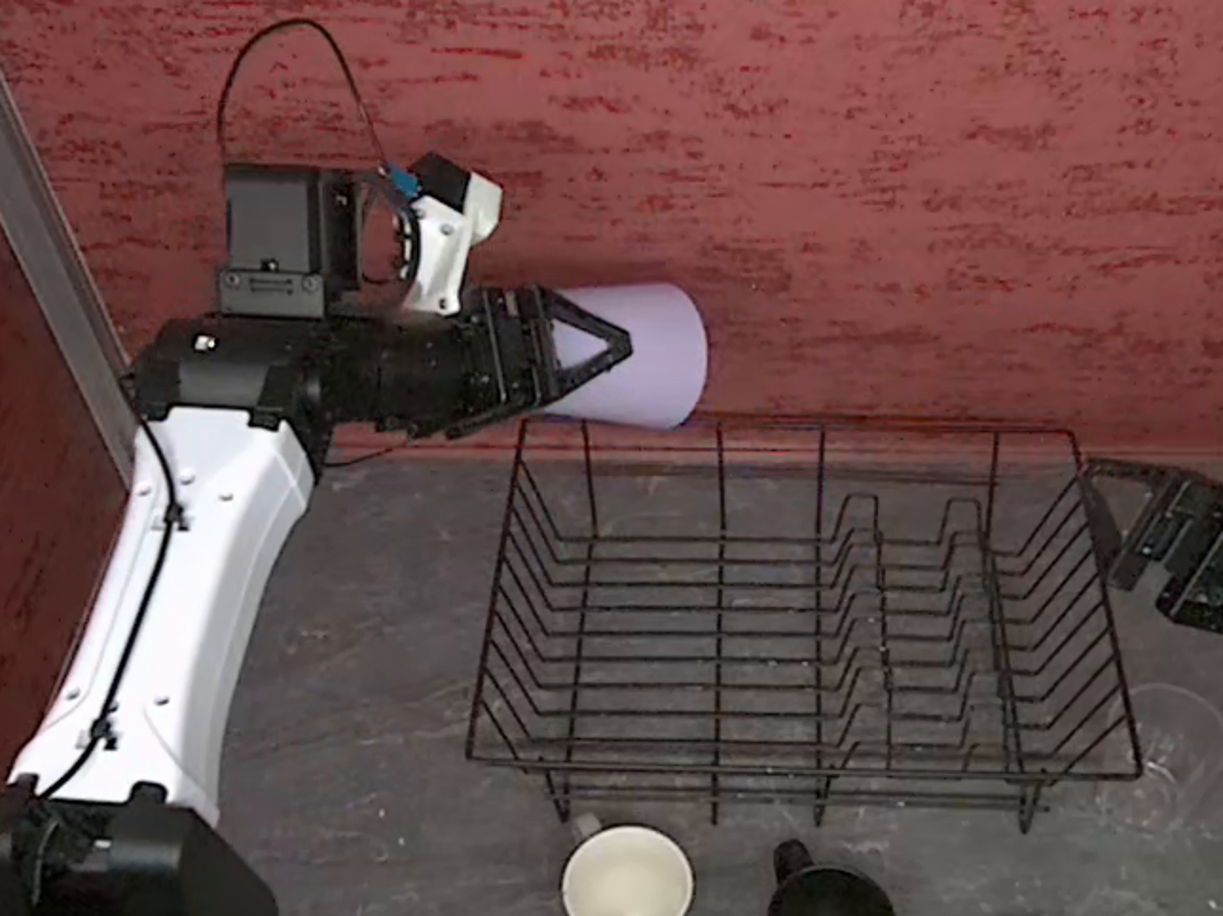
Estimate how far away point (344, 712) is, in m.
1.07
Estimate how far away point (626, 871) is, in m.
0.90
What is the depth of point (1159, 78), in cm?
98.4
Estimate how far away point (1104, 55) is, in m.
0.97
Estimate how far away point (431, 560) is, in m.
1.16
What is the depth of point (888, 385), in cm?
120.9
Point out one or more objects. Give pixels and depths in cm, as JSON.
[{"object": "white mug grey outside", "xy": [620, 882], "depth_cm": 90.9}]
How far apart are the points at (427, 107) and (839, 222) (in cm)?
31.9
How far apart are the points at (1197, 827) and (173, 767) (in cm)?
74.2
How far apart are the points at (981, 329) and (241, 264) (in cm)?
67.8
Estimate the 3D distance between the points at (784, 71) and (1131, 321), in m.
0.37
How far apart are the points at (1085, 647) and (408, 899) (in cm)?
51.7
